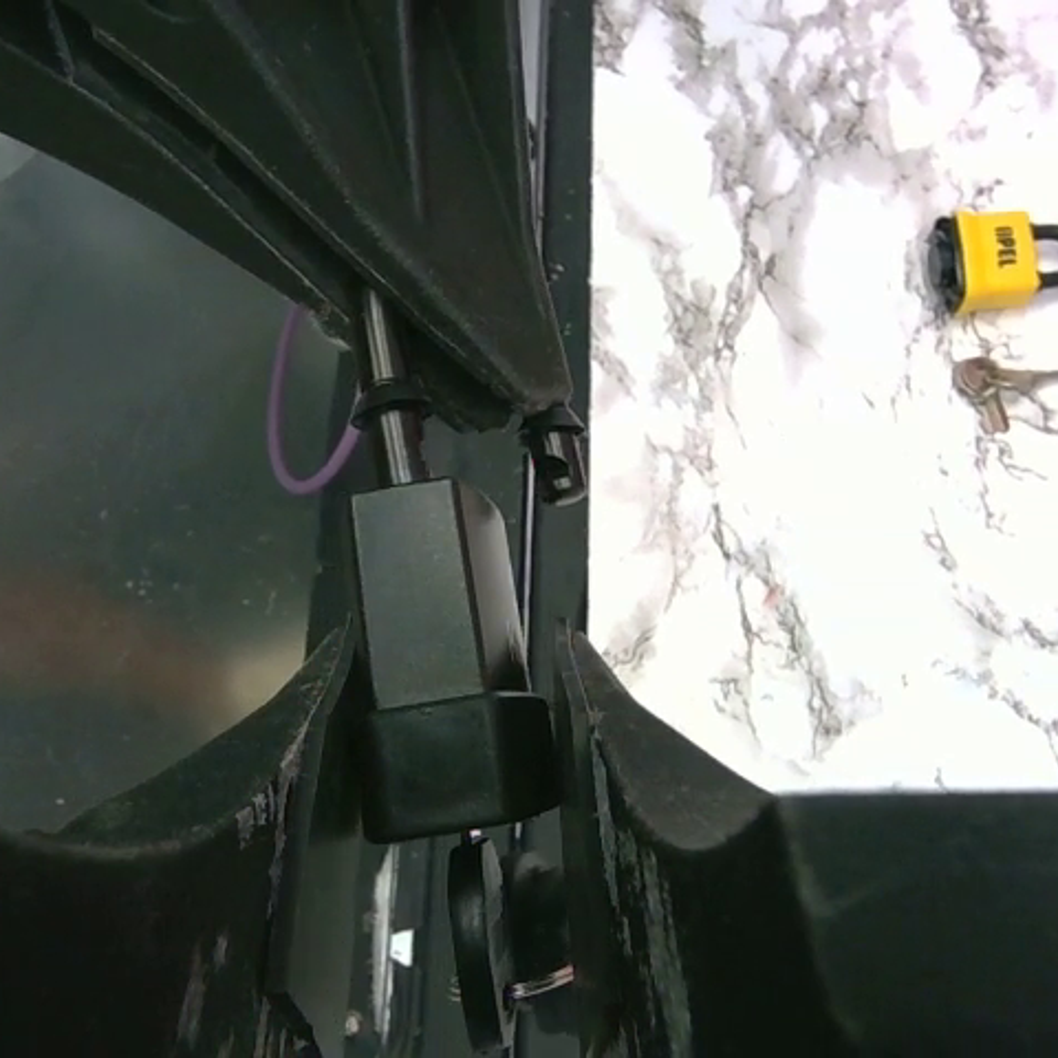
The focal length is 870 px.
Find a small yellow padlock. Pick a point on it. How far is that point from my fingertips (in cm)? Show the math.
Where the fingertips would meet: pixel (466, 648), depth ≈ 14.9 cm
Small yellow padlock: pixel (984, 254), depth ≈ 41.4 cm
Forward = object depth - fingertip depth = 41.4 - 14.9 = 26.5 cm
Right of the fingertips ≈ 23.9 cm
Down from the fingertips ≈ -15.5 cm
Distance = √(forward² + right² + down²) = √(26.5² + 23.9² + (-15.5)²) = 38.9 cm
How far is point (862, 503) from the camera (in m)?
0.422
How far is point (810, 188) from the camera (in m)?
0.488
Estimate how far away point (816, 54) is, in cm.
51.7
